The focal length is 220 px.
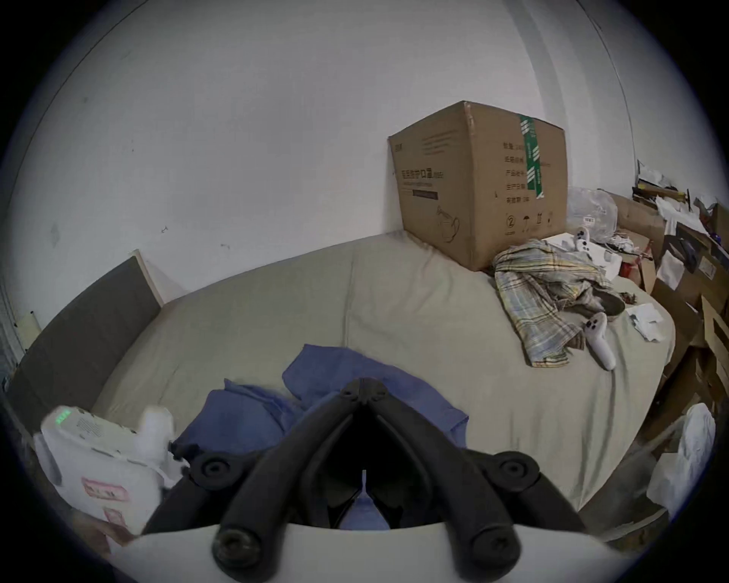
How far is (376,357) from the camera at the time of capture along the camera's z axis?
39.2 centimetres

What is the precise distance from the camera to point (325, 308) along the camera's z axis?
1.861ft

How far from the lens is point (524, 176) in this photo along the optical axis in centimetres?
48.8

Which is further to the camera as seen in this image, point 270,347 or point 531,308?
point 270,347

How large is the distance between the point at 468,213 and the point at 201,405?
822 mm

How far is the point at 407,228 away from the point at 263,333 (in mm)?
852

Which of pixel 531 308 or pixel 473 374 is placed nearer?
pixel 473 374

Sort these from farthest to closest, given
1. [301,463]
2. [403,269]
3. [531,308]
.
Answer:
[403,269]
[531,308]
[301,463]

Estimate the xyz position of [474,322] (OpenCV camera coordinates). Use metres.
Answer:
(0.232, 0.065, 0.415)

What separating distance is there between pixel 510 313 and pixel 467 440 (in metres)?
0.293

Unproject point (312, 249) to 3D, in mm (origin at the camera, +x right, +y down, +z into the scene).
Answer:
(-265, -212, 1061)

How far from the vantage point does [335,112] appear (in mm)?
767

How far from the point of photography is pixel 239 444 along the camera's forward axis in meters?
0.251

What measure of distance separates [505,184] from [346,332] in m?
0.605

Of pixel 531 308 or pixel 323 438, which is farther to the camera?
pixel 531 308

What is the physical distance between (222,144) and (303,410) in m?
1.122

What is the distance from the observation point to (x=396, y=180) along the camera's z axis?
0.994m

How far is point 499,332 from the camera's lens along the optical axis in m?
0.375

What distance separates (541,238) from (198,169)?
4.962ft

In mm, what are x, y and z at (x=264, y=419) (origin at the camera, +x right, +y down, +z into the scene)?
(-163, 209, 289)

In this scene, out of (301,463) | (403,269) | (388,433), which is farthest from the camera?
(403,269)

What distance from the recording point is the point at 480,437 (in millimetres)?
220

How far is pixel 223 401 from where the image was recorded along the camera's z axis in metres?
0.325
